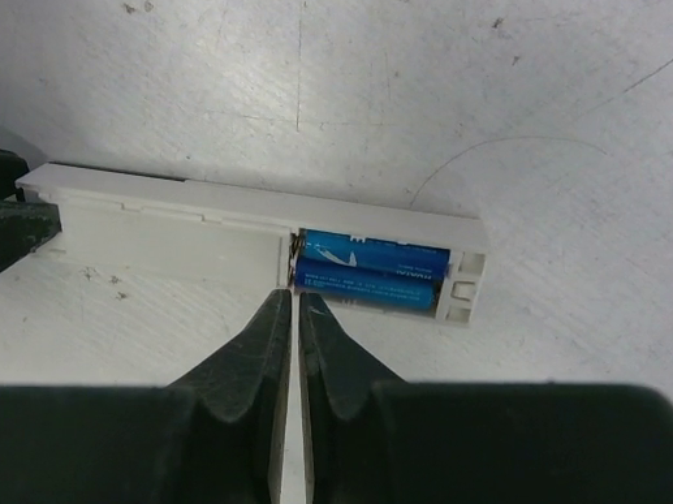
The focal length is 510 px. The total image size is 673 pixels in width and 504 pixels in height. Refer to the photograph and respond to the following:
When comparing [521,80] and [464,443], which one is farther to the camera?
[521,80]

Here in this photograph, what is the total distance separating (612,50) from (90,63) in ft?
0.506

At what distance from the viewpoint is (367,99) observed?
0.154m

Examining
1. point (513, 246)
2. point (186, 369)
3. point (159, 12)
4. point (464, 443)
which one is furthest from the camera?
point (186, 369)

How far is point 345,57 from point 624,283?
4.63 inches

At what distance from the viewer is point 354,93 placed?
15.4 centimetres

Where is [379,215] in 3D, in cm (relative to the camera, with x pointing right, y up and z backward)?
(1.3, 1.1, -16.2)

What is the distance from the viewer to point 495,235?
0.172 meters

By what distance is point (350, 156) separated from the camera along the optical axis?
6.44 inches

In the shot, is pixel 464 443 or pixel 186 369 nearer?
pixel 464 443

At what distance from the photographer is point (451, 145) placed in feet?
0.521

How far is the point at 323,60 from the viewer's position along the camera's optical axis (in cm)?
15.0

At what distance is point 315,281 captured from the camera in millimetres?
158

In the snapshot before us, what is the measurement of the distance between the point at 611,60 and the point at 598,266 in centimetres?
6.6

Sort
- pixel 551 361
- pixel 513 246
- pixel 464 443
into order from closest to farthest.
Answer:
pixel 464 443 < pixel 513 246 < pixel 551 361

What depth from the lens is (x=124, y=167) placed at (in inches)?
6.82

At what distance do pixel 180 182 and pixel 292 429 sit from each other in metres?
0.121

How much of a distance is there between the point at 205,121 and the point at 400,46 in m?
0.065

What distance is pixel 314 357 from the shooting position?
95 mm

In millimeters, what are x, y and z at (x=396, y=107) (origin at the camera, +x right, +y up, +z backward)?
(18, 44, -155)

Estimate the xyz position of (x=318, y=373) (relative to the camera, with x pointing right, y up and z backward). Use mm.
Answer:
(-3, -21, -88)

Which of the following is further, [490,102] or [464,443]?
[490,102]

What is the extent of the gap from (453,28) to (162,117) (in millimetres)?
94
